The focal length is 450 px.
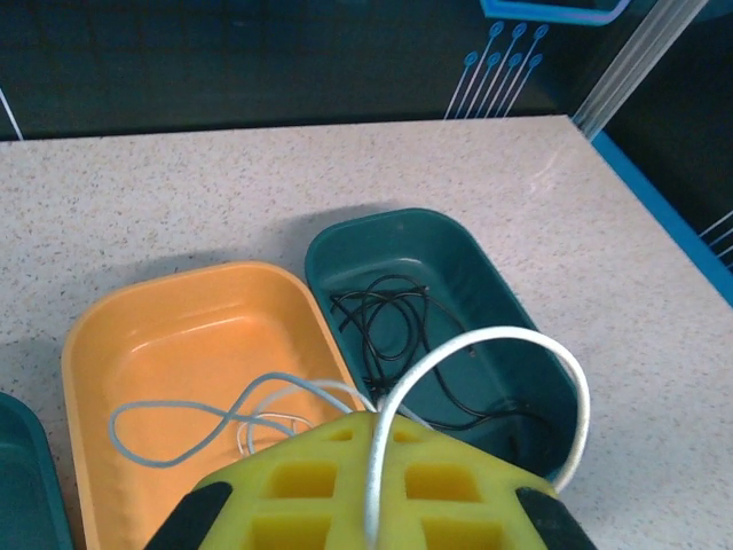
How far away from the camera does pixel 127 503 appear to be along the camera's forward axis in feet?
0.914

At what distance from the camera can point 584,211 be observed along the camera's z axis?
58.3 cm

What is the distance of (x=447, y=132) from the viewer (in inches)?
23.91

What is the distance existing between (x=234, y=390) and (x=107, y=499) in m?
0.108

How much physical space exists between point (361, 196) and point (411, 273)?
112mm

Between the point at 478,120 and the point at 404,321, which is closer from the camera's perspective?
the point at 404,321

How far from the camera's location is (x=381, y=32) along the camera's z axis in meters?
0.487

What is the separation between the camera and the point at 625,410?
1.389ft

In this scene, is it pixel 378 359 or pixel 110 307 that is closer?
pixel 110 307

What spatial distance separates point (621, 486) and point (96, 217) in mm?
518

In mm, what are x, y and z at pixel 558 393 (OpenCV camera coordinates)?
(153, 95, 354)

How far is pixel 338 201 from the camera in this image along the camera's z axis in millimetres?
485

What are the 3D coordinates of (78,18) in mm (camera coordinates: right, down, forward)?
(-241, -213, 369)

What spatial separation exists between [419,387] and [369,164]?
276mm

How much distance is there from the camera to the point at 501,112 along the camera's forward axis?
668 millimetres

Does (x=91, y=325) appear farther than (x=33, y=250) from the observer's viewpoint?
No

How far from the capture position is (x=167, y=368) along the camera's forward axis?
1.104 feet

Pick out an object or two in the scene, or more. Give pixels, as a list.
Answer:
- white cable (505,332)
